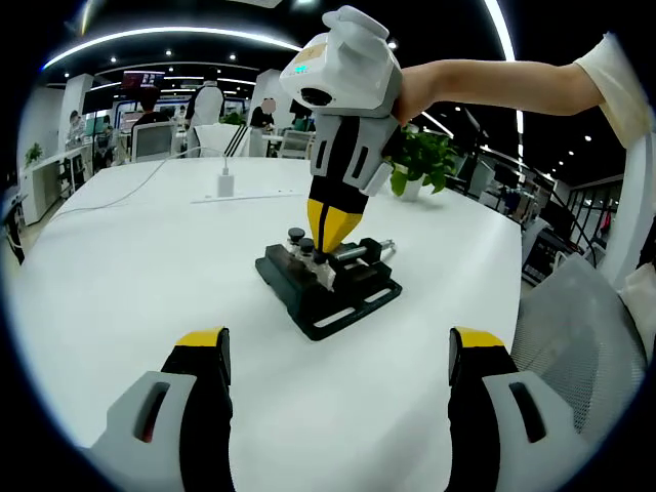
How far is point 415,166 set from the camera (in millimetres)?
720

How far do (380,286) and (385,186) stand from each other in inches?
33.26

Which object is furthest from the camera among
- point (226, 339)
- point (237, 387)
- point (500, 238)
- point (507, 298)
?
point (500, 238)

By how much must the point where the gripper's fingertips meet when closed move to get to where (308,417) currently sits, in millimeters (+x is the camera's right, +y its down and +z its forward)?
(-24, 71, 2)

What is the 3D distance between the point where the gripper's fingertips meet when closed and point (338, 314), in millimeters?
111

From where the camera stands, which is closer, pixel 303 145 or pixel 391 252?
pixel 391 252

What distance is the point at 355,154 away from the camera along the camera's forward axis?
0.161 metres

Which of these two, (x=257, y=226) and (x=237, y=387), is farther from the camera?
(x=257, y=226)

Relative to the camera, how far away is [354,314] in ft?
0.729

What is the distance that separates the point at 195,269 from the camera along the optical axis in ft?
0.753

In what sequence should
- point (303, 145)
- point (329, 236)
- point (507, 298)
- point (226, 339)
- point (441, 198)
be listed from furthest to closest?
point (303, 145), point (441, 198), point (507, 298), point (329, 236), point (226, 339)

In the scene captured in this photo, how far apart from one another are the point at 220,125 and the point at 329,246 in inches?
45.52

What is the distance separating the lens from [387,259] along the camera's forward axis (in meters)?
0.362

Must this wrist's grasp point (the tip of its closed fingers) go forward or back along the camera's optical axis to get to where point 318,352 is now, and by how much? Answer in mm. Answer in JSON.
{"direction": "forward", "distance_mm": 62}

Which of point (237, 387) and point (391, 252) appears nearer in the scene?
point (237, 387)

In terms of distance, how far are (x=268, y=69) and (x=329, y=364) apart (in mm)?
6154

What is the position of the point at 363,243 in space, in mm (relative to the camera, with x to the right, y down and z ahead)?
(38, 5, 298)

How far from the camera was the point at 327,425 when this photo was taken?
114mm

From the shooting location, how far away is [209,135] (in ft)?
2.945

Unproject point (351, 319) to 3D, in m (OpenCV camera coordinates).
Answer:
(0.016, 0.083, 0.216)

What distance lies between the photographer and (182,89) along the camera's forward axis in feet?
11.166

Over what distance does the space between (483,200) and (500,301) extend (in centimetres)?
452.5

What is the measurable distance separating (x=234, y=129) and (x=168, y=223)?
96.0 centimetres

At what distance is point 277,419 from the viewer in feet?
0.363

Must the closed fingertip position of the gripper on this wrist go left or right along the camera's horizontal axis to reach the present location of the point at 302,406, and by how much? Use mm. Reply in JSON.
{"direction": "left", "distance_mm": 28}

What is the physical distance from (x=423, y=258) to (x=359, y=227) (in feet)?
0.502

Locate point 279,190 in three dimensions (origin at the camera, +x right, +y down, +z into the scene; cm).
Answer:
(-15.9, -13.9, 58.6)
